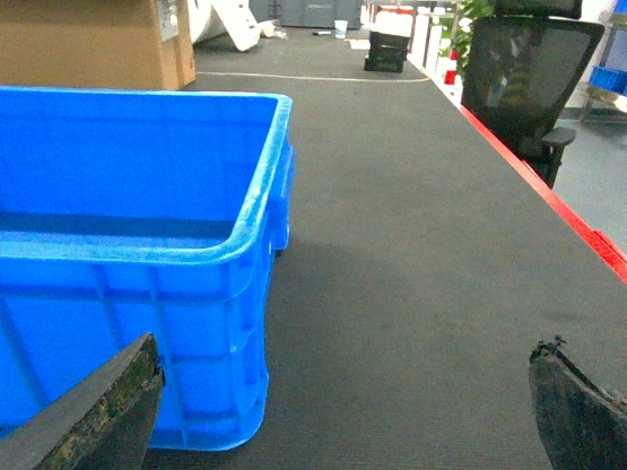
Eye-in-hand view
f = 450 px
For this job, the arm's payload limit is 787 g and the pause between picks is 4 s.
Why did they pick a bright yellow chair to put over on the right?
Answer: The chair is black, not yellow.
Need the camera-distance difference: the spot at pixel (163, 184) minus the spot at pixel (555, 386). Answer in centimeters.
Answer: 45.7 centimetres
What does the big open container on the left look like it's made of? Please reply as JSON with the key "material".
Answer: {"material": "plastic"}
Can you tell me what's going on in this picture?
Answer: A large, open blue bin sits on a dark grey surface between two gripper fingers, with a brown box and an office chair in the background.
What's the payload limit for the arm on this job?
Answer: 787 g
